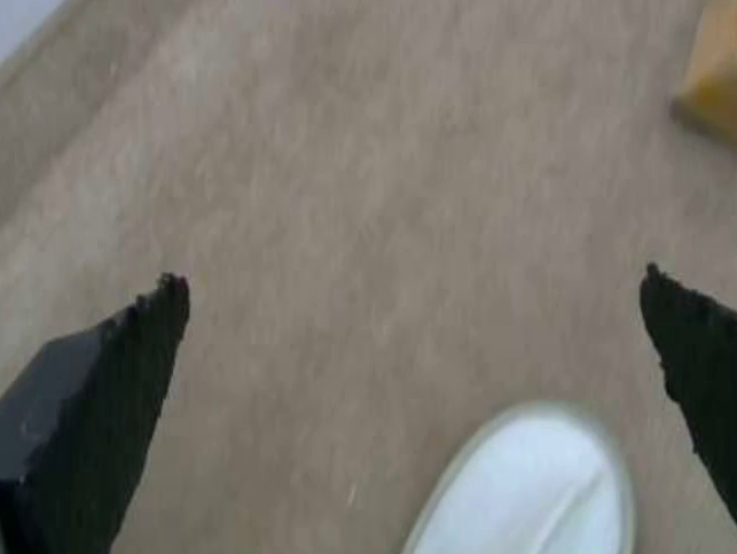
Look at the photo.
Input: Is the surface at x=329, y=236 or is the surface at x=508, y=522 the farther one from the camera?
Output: the surface at x=329, y=236
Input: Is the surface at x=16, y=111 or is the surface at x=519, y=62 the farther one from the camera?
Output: the surface at x=16, y=111
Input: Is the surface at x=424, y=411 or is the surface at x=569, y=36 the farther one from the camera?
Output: the surface at x=569, y=36
